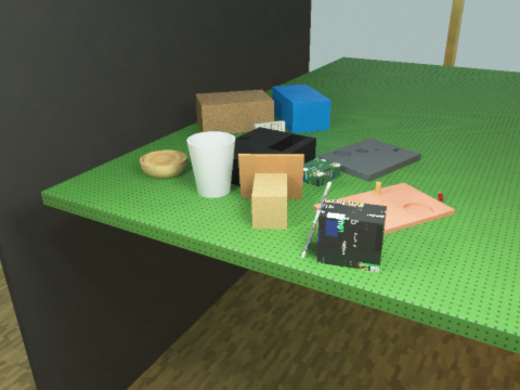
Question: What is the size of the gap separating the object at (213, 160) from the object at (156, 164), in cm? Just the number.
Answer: 6

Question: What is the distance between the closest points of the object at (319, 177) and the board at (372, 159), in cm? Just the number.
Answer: 2

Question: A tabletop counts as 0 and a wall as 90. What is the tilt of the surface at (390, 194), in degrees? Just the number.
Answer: 0

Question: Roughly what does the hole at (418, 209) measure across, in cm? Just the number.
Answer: 5

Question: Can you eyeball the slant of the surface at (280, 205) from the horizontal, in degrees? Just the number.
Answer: 90

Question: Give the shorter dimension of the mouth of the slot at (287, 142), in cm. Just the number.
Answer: 4

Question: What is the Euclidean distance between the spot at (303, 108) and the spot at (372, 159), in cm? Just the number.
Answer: 28

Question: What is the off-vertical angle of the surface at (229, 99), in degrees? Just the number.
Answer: 89

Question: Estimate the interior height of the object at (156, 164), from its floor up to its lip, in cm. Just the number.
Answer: 3

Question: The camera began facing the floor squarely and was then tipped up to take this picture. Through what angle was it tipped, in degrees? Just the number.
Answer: 64

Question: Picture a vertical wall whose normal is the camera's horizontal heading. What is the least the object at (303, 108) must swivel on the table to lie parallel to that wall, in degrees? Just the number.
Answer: 75

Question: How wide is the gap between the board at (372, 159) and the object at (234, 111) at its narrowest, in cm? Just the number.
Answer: 24

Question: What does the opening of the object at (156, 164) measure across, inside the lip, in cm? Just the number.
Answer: 9

